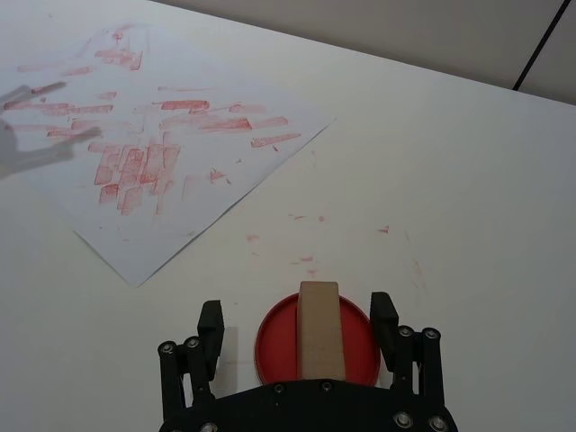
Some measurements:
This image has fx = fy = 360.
- Q: distance between the point at [228, 391] and the point at [469, 33]? (in mm) Roughly is fine.
- 368 mm
- Camera distance of the point at [69, 346]? (in mm) Roughly is fine.
- 191 mm
- For the point at [469, 33] and the point at [542, 263], which is farther from the camera?
- the point at [469, 33]
- Distance of the point at [244, 47] from camera < 720 mm? Return a boolean.
- true
- Which is the more faraway one, the point at [484, 377] or the point at [69, 116]?
- the point at [69, 116]
- Tell me the distance from the camera to the point at [228, 391]. (in mm) Roughly is fine.
- 179 mm
- Measure the straight-line distance from the point at [484, 377] to the point at [542, 263]. (in mm) Roughly is fine.
- 94 mm
